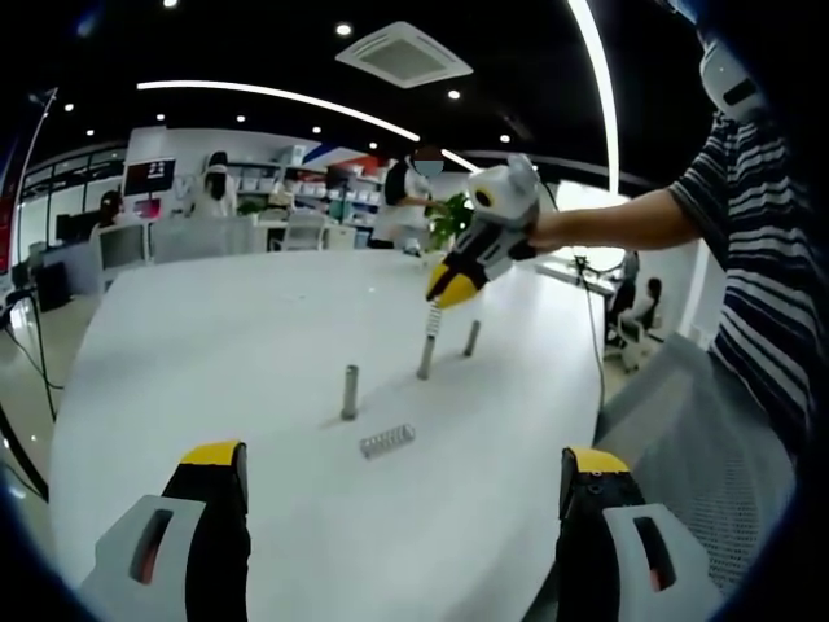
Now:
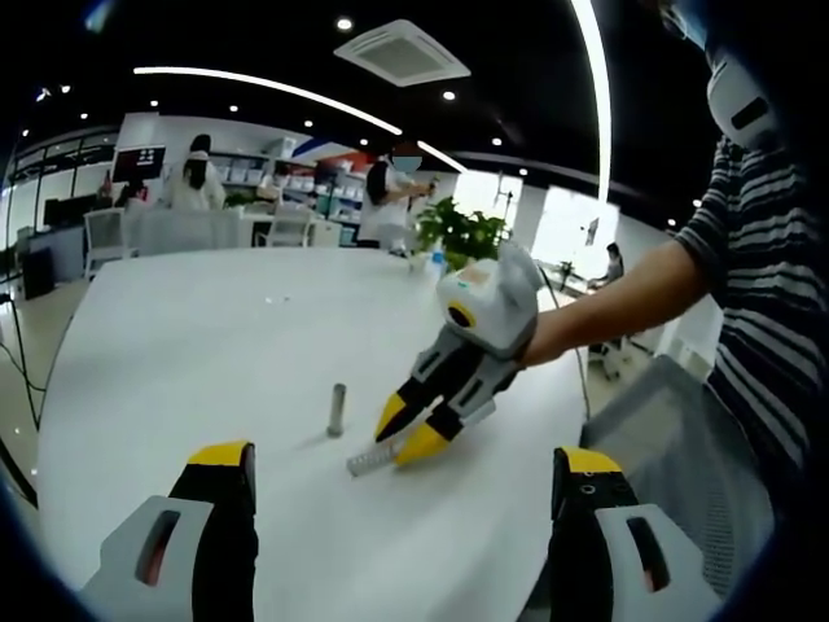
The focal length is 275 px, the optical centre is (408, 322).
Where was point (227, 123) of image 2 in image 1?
[235, 133]
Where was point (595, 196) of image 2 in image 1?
[606, 188]
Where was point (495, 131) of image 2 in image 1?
[503, 128]
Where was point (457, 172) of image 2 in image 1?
[468, 171]
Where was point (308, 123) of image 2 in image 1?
[317, 130]
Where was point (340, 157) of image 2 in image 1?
[350, 162]
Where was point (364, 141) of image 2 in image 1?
[373, 145]
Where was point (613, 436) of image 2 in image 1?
[628, 420]
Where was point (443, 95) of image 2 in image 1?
[448, 94]
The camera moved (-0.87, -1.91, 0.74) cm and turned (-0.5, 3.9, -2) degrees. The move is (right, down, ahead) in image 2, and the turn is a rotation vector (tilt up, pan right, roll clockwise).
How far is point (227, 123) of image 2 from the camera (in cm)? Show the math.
In image 1: (235, 133)
Lens distortion: too large to triangulate
Depth by eye ≈ 308.0 cm
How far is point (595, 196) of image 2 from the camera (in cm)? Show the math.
In image 1: (606, 188)
Lens distortion: too large to triangulate
Depth by eye ≈ 372.3 cm
